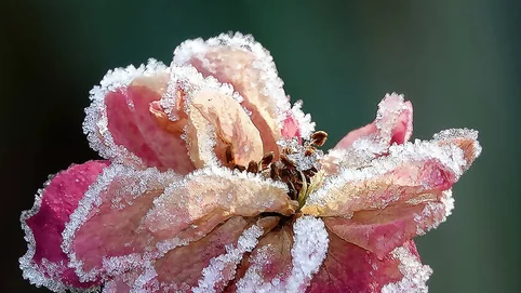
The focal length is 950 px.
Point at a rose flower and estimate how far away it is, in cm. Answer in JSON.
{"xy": [238, 215], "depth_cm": 12.8}
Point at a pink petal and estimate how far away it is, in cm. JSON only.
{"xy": [392, 194], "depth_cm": 12.2}
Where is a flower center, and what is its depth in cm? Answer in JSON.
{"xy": [291, 165], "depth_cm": 13.3}
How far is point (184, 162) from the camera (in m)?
0.133
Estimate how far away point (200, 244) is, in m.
0.127
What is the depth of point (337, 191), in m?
0.124
